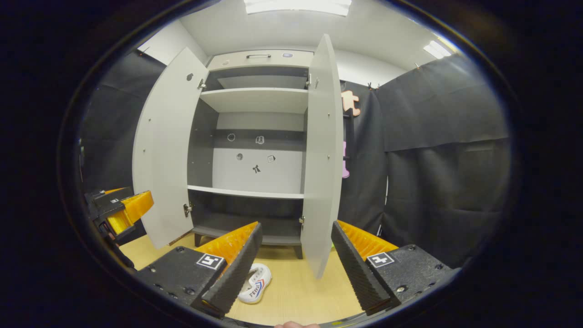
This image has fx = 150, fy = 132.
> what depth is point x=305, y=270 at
~41.9 centimetres.
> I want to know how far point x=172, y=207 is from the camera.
~35.5 centimetres.
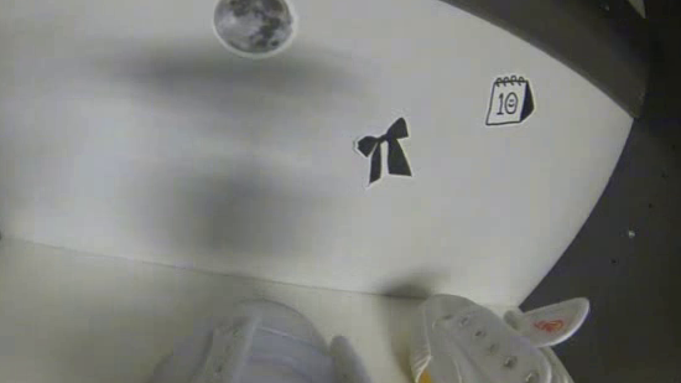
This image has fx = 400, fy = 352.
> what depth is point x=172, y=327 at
~20.0 centimetres.
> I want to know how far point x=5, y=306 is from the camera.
~15.3 centimetres.
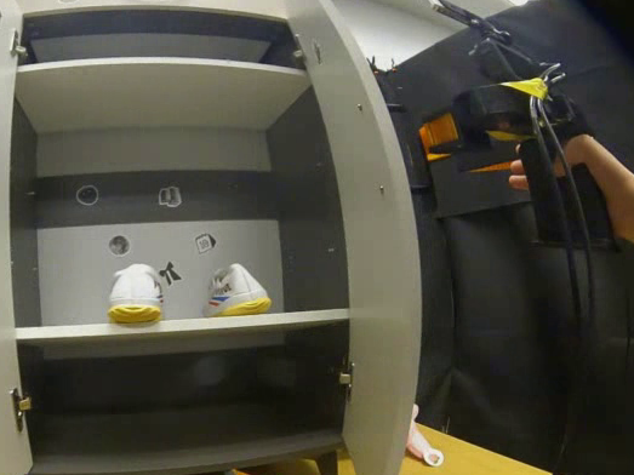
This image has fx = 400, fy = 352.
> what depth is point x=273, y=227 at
~79.2 centimetres.
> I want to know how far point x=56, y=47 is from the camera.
~54.4 centimetres.
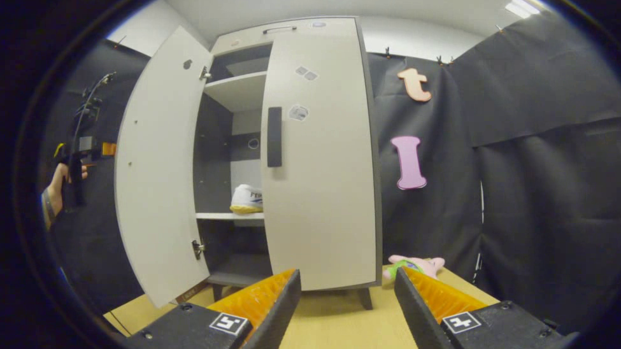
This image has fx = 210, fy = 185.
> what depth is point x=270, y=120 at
~41.7 centimetres.
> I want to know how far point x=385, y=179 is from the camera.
~93.3 centimetres.
